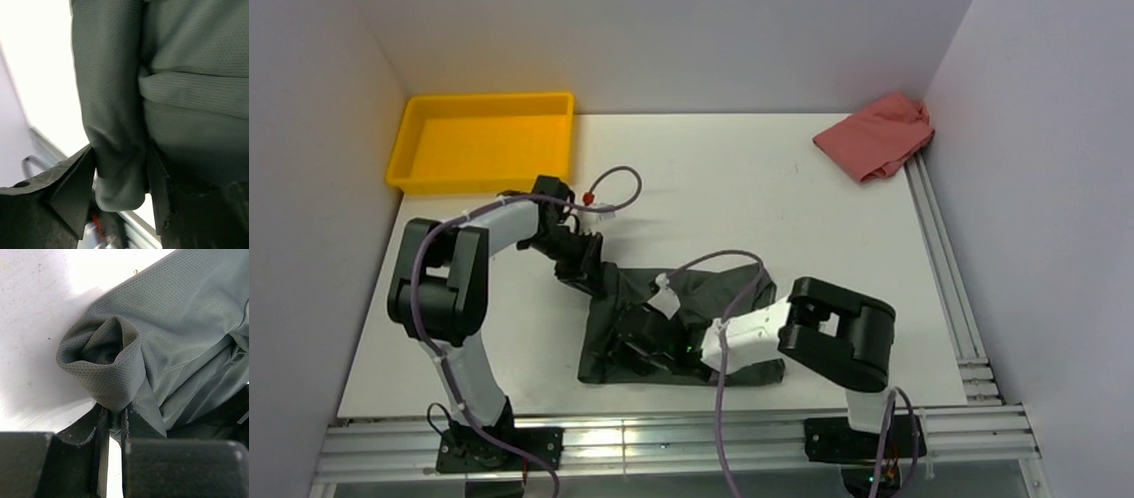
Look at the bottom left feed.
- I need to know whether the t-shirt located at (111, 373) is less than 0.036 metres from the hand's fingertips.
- No
